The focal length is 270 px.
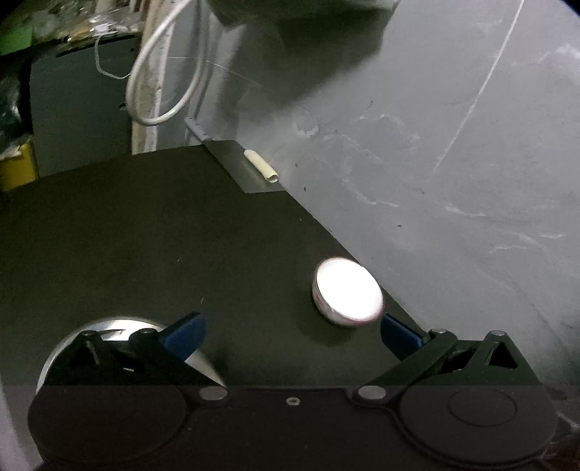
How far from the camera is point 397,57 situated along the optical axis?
24.3 centimetres

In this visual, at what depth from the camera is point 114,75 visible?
2.158ft

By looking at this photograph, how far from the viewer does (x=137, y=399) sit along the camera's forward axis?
0.050 m

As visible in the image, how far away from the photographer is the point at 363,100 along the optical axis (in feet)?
0.986

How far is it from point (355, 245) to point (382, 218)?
6.3 centimetres

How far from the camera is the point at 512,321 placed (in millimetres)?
235

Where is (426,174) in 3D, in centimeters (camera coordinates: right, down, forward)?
(15.4, -8.8, 27.7)

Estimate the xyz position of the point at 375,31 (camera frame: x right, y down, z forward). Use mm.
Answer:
(104, -274, 244)

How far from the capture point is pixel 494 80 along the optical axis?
176 mm

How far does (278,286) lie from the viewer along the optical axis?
304 mm

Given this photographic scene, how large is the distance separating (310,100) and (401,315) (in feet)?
1.085

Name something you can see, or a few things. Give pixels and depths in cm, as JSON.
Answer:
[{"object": "dark tabletop", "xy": [145, 254], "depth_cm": 27.3}, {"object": "grey wall", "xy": [435, 181], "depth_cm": 27.1}]

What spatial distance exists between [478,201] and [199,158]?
16.84 inches

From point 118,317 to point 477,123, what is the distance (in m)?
0.406

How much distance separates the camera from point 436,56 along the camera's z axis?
210 mm

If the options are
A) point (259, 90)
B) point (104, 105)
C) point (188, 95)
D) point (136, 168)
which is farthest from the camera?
point (104, 105)

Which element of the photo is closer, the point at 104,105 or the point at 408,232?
the point at 408,232
